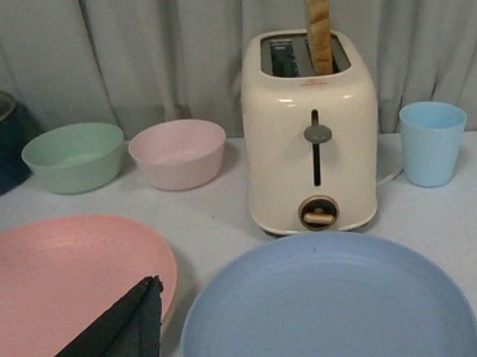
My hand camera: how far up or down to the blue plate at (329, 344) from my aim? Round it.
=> Estimate: 0.25 m down.
